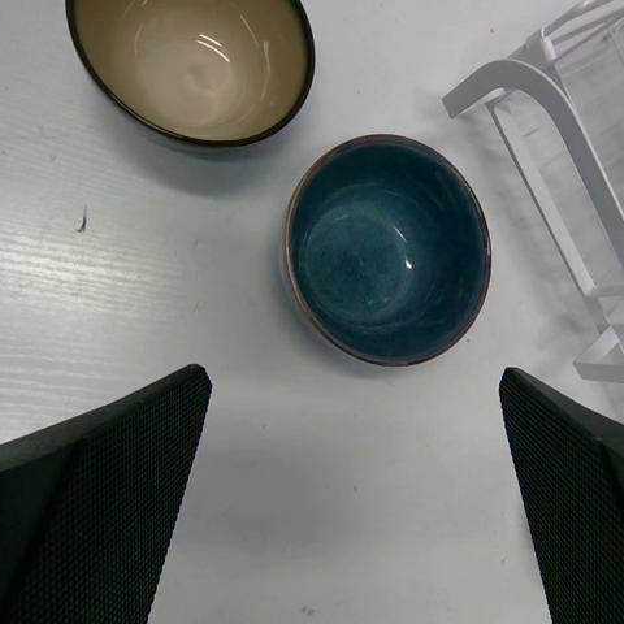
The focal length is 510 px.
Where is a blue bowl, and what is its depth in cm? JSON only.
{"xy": [388, 237], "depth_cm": 36.9}
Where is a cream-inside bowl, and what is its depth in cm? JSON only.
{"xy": [213, 72], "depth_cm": 31.8}
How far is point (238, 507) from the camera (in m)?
0.320
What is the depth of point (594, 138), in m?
0.484
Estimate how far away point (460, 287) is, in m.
0.344
